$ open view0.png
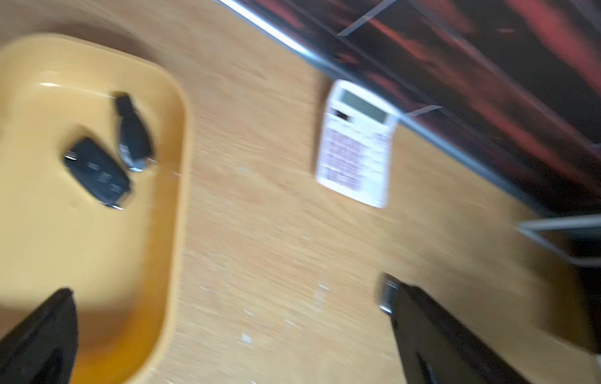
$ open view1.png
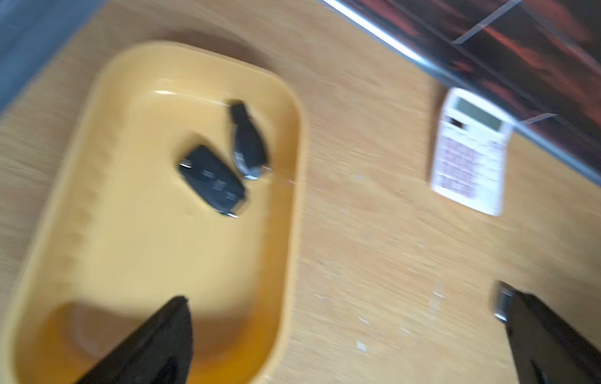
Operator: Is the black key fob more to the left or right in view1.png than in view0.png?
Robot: right
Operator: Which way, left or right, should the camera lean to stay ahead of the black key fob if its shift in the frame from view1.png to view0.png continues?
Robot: left
